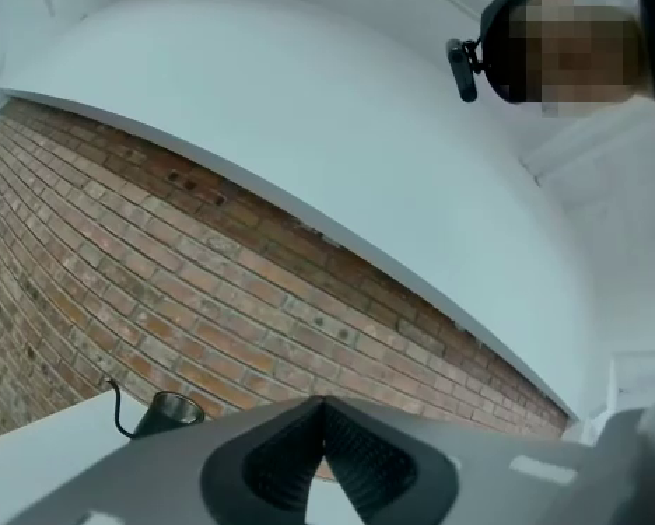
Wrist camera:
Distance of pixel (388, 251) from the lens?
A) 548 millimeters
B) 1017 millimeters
A
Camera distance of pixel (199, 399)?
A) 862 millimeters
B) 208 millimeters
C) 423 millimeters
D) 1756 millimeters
C
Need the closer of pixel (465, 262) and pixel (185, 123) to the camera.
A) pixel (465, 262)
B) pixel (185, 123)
B
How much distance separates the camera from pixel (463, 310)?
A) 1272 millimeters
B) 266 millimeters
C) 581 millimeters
C
